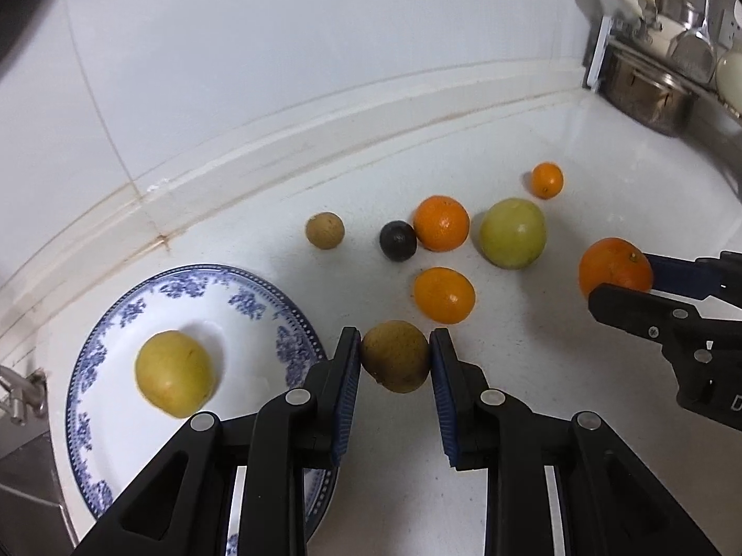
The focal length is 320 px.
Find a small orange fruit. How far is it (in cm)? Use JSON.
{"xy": [443, 293], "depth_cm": 18.0}
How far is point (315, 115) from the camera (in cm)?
27.5
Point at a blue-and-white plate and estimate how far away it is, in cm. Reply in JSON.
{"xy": [260, 340], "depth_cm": 17.8}
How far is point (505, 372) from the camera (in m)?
0.173
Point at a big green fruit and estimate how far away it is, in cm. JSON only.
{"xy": [513, 229], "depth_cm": 19.7}
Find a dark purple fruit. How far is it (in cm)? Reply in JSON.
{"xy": [396, 238], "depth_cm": 21.2}
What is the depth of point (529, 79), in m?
0.395
